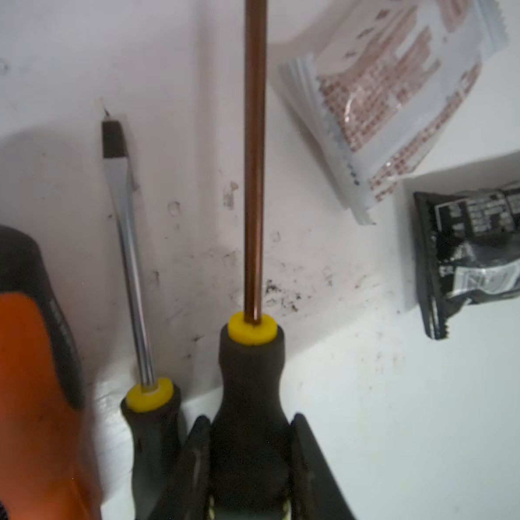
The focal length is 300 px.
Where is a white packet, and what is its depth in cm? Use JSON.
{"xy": [374, 94], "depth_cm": 7.9}
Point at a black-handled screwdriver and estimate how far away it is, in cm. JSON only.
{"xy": [152, 401], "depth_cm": 8.7}
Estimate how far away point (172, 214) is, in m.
0.090
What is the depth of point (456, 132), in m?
0.113
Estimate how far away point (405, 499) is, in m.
0.157
